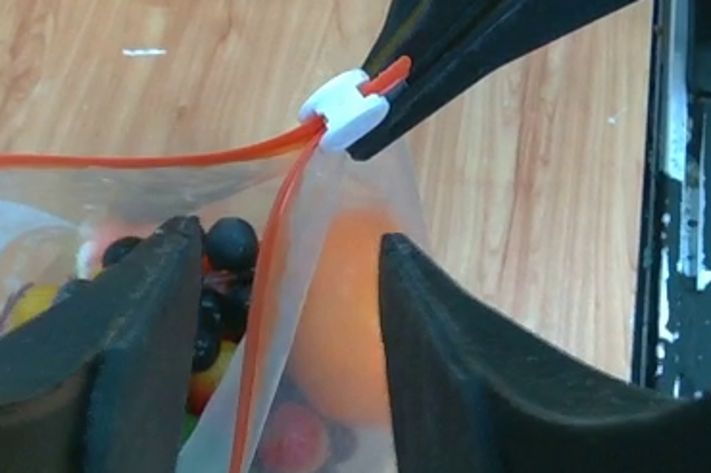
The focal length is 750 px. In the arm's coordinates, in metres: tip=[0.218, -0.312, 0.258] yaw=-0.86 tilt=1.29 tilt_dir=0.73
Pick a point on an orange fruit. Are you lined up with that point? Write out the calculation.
Orange fruit: at (337, 366)
Going straight down, the gripper lands at: (286, 240)
Error right in the image ≈ 0.008 m
Error up in the image ≈ -0.008 m
Image right, in the arm's axes = (cos(yaw), sin(yaw)) = (cos(-0.86), sin(-0.86)) = (0.652, -0.758)
Image up, in the arm's axes = (-sin(yaw), cos(yaw)) = (0.758, 0.652)
Move = error right * image right + error up * image up = 0.008 * (0.652, -0.758) + (-0.008) * (0.758, 0.652) = (-0.001, -0.011) m
Target = tip + move = (0.218, -0.312) + (-0.001, -0.011) = (0.217, -0.323) m
Distance to move = sqrt((-0.001)^2 + (-0.011)^2) = 0.011 m
Lined up (within 0.02 m)? 0.011 < 0.02, so yes
